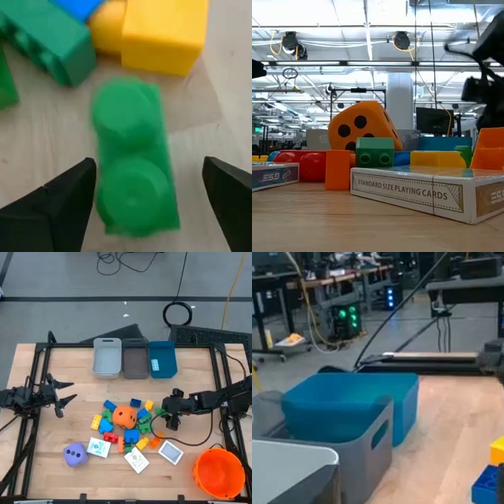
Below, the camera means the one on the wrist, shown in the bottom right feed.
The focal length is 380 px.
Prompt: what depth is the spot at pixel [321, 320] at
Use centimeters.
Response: about 496 centimeters

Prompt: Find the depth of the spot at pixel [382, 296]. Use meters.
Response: about 5.60 meters

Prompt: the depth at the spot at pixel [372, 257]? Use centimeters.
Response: about 514 centimeters

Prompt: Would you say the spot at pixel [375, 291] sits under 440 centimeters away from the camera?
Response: no

